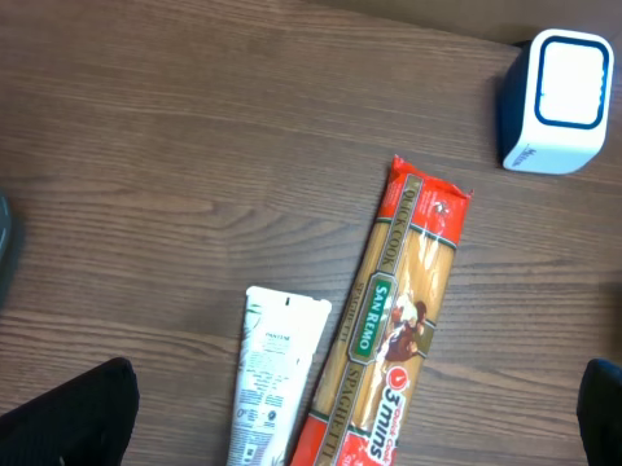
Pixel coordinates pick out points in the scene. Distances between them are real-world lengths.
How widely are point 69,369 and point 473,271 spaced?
14.77 inches

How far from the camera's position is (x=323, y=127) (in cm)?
44.2

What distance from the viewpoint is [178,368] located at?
375 mm

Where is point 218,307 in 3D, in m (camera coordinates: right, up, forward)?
(-0.083, -0.067, 0.390)

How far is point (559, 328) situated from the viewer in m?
0.398

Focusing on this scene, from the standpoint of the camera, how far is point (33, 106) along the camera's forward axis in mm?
433

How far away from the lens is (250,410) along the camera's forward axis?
0.341m

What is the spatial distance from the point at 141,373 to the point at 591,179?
49.9 cm

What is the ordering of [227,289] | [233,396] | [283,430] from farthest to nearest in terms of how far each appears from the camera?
[227,289] > [233,396] > [283,430]

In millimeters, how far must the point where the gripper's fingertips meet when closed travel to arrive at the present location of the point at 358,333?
266

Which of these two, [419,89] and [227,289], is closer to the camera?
[227,289]

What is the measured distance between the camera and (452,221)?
15.18 inches

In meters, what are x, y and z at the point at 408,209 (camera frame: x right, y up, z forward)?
(0.091, 0.022, 0.383)

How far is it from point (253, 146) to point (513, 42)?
1.096ft

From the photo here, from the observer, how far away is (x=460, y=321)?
0.395 m

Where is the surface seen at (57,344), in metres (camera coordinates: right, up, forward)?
(-0.214, -0.095, 0.376)

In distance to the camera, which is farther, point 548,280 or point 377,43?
point 377,43

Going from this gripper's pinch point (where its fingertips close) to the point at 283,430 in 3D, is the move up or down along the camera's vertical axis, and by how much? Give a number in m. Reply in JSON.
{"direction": "down", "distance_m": 0.124}

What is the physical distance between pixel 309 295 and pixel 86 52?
1.107ft

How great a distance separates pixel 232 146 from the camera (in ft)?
1.416

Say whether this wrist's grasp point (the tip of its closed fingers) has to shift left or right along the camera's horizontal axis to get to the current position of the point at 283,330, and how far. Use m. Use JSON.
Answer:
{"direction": "left", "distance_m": 0.032}

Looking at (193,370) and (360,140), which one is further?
(360,140)

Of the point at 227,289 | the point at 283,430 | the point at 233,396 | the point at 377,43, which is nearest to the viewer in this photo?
the point at 283,430

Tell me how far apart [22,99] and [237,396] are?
35.3 centimetres

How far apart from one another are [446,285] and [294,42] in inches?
12.16

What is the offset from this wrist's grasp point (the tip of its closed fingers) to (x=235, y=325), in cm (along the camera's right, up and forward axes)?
(-7.6, -4.9, 29.1)

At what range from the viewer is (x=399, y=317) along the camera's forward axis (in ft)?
1.145
